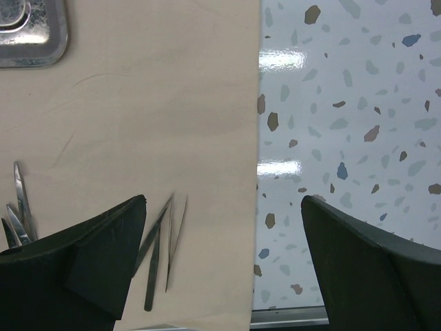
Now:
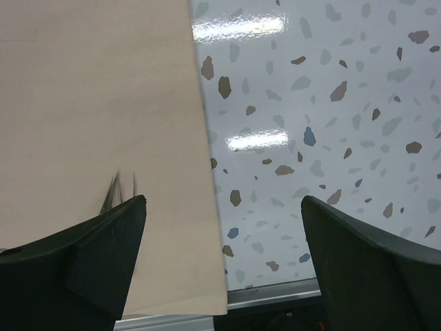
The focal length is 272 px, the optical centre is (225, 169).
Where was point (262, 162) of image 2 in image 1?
[298, 190]
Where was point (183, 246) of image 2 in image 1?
[217, 262]
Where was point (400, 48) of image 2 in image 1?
[427, 101]
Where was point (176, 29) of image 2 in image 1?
[238, 70]
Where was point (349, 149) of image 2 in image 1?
[376, 185]
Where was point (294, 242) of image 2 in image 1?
hidden
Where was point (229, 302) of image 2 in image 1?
[251, 321]
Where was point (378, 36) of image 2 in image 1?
[409, 90]
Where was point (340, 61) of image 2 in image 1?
[375, 108]
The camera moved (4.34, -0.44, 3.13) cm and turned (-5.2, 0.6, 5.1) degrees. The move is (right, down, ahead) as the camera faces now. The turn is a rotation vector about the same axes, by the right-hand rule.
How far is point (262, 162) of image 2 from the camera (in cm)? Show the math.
In image 1: (298, 190)
Lens distortion: small
Without the rotation = (298, 190) rotated by (5.2, -0.6, -5.1) degrees = (295, 159)
Disparity in x = 295 − 262 = 33 px
Pixels from centre = 295 − 225 = 70 px
Depth = (focal length × move right − pixels from centre × move ahead) / disparity = (272 × 4.34 − 70 × 3.13) / 33 = (1180.48 − 219.1) / 33 = 961.38 / 33 = 29.1 cm
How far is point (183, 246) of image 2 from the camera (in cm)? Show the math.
In image 1: (217, 262)
Lens distortion: small
Without the rotation = (217, 262) rotated by (5.2, -0.6, -5.1) degrees = (221, 236)
Disparity in x = 221 − 183 = 38 px
Pixels from centre = 221 − 225 = -4 px
Depth = (focal length × move right − pixels from centre × move ahead) / disparity = (272 × 4.34 − (-4) × 3.13) / 38 = (1180.48 − (-12.52)) / 38 = 1193 / 38 = 31.4 cm
